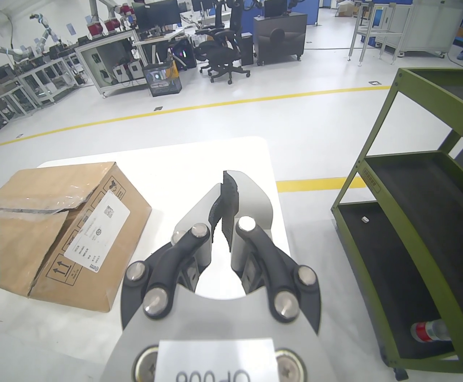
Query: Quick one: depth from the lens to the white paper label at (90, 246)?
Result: 28.1 cm.
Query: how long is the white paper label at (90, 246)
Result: 12.6 cm.
